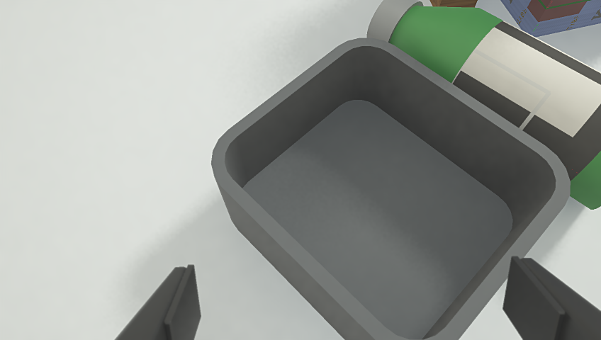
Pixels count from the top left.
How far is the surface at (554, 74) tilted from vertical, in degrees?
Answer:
Approximately 80°.
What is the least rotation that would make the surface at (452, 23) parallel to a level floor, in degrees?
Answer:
Approximately 28°.
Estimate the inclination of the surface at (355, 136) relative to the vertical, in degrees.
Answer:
Approximately 90°.
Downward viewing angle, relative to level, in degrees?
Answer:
Approximately 61°.
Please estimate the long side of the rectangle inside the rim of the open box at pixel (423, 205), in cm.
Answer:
Approximately 10.0 cm.
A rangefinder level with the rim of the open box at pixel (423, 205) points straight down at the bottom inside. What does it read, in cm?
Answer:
Approximately 3.8 cm.
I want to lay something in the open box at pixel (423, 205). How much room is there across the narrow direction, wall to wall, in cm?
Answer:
Approximately 9.0 cm.
